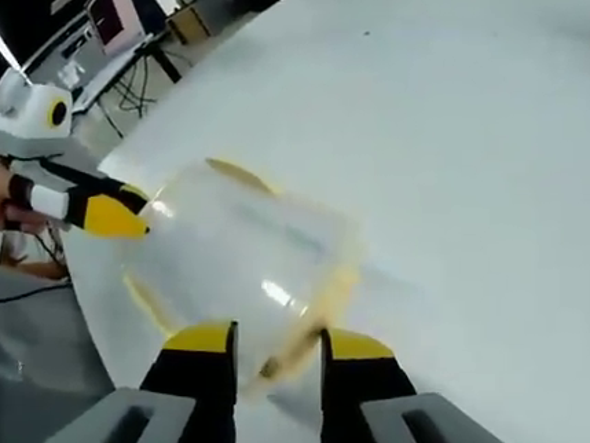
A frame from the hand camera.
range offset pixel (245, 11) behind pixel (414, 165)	371.2 centimetres
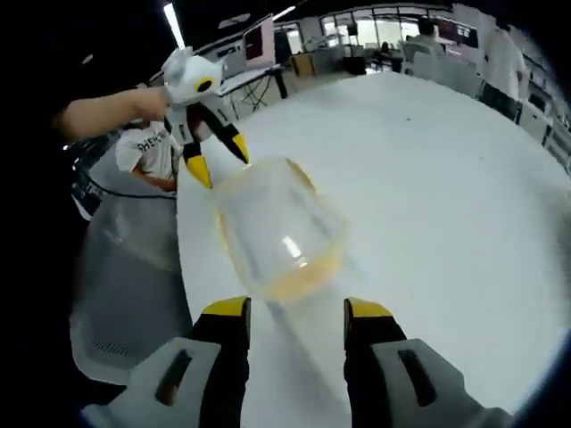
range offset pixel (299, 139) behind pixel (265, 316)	21.9 centimetres
